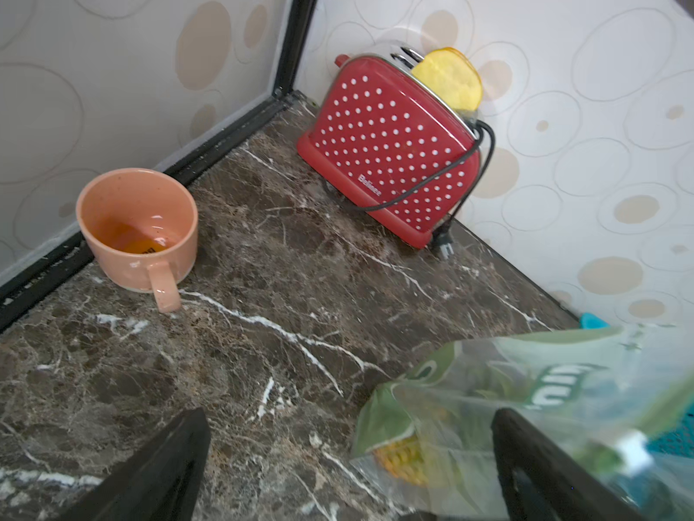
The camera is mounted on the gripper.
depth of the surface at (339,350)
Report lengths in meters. The camera is 0.385 m from the surface at (339,350).
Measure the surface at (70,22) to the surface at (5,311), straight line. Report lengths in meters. The distance is about 0.251 m.
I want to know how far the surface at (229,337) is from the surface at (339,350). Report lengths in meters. It's about 0.138 m.
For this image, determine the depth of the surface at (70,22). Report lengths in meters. It's roughly 0.232 m from the lens.
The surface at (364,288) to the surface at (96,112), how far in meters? Approximately 0.367 m.
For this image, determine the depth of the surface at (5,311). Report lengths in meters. Looks like 0.276 m.
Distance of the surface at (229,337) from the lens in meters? Estimated at 0.334 m.
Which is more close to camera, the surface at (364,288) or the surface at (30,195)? Pretty sure it's the surface at (30,195).
